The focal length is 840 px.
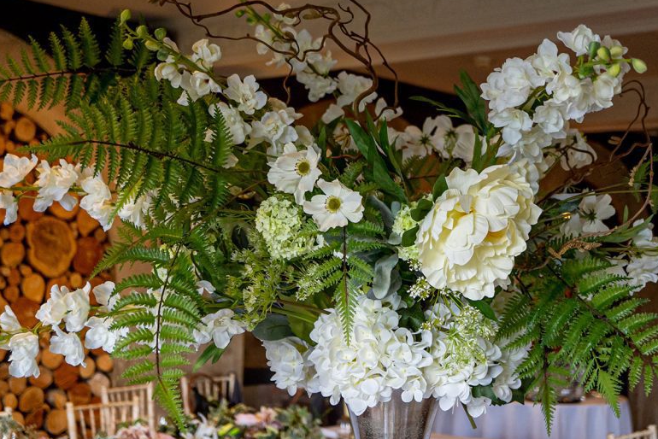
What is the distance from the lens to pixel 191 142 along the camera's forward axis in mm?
811

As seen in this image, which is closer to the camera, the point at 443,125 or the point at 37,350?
the point at 37,350

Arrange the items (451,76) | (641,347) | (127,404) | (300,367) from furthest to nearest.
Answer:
(451,76), (127,404), (300,367), (641,347)

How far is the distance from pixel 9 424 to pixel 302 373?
1.50m

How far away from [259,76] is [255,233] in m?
4.91

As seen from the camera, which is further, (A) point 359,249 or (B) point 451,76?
(B) point 451,76

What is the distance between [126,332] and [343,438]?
1.94 m

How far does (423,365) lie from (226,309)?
0.69 ft

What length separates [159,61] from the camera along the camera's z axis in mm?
978

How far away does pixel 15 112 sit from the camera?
500cm

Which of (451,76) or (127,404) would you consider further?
(451,76)

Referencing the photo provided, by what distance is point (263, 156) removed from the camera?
903 mm

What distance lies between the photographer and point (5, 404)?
4.78 m

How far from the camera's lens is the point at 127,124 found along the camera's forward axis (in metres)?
0.77

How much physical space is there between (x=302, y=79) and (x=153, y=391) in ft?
1.52

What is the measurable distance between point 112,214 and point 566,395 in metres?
4.87

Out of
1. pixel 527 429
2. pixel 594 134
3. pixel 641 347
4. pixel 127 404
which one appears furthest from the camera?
pixel 594 134

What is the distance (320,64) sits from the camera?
107cm

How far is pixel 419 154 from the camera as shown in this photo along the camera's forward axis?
1.10 metres

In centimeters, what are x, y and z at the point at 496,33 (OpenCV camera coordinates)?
(93, -103, 470)

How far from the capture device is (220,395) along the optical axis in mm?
5746

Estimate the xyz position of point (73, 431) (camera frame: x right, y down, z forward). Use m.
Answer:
(-1.22, 1.02, 3.98)

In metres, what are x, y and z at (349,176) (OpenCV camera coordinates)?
(0.02, -0.04, 0.83)
